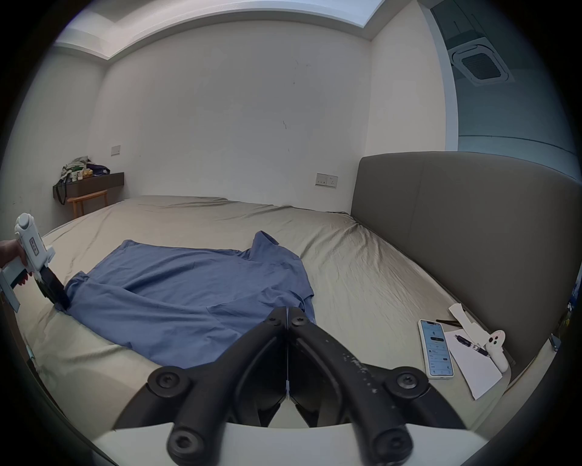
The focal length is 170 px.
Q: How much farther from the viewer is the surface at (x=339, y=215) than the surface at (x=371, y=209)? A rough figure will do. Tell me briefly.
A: Roughly 26 centimeters farther from the camera.
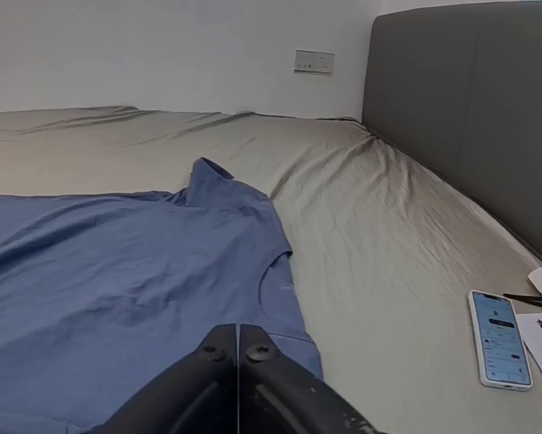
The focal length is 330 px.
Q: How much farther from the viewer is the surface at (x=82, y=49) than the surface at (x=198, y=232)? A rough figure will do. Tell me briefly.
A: Roughly 65 centimeters farther from the camera.
